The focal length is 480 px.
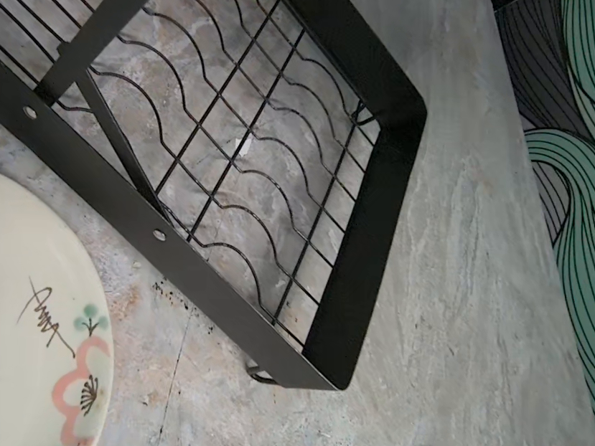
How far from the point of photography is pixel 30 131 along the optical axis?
9.51 inches

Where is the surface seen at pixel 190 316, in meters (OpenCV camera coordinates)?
(-0.078, 0.062, 0.340)

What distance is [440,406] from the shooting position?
52.8 cm

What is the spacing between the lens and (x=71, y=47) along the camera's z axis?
0.627ft

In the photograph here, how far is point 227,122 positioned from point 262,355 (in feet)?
0.575

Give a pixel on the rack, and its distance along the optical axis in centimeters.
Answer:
(92,173), 24.8 centimeters

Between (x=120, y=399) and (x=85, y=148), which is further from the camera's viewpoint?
(x=120, y=399)

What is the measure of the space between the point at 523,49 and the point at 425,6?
0.271 metres

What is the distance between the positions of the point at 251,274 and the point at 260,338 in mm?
82

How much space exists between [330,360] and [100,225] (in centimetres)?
18.0

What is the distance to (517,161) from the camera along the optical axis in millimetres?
784

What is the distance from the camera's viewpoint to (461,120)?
2.281 feet

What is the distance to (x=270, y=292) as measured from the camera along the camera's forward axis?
0.399 meters

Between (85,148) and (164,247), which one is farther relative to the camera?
(164,247)

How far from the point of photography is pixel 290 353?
1.012ft

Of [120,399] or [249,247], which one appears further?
[249,247]

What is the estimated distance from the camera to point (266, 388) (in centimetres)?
37.8

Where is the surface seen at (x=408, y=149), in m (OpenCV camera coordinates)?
(0.092, -0.062, 0.467)
